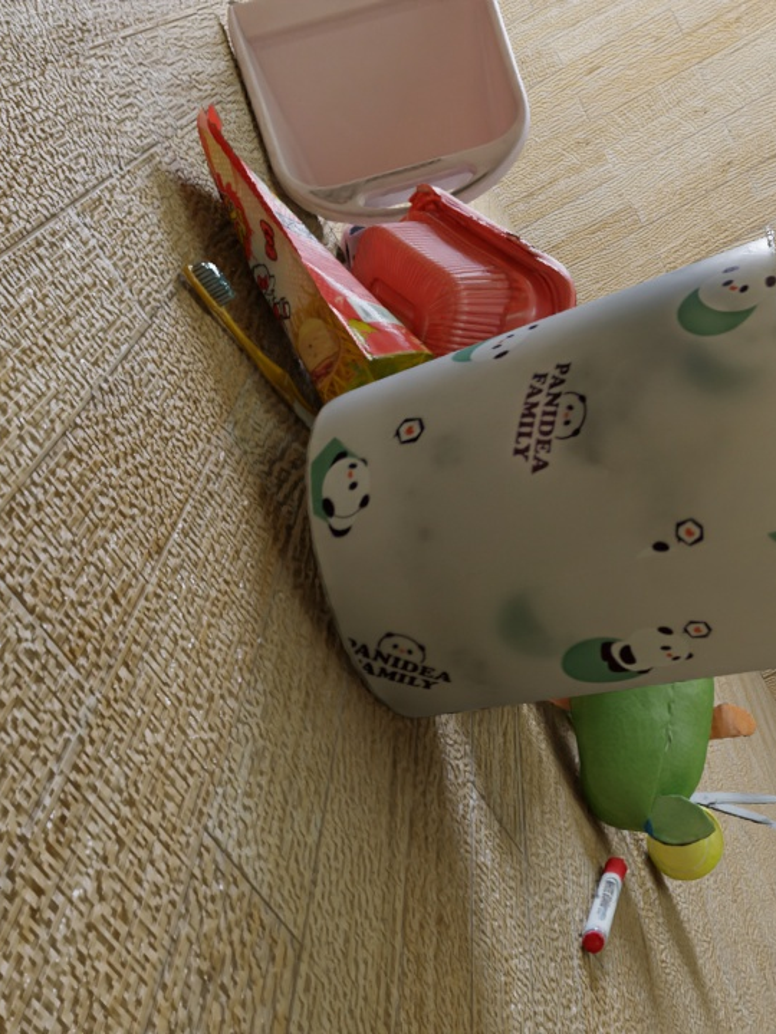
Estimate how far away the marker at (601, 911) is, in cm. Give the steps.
Edges: (618, 857), (589, 954)
Real size parallel to the image plane ~ 6.7 cm
Size in the image = sqrt((618 - 589)**2 + (954 - 857)**2) = 101 px
Focal length ~ 1320 px
Distance = focal length * real size / size in the image = 1320 * 6.7 / 101 = 87.6 cm
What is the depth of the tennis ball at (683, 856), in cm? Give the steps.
Edges: (653, 866), (723, 832)
Real size parallel to the image plane ~ 6.5 cm
Size in the image = sqrt((723 - 653)**2 + (866 - 832)**2) = 78 px
Distance = focal length * real size / size in the image = 1320 * 6.5 / 78 = 110.0 cm
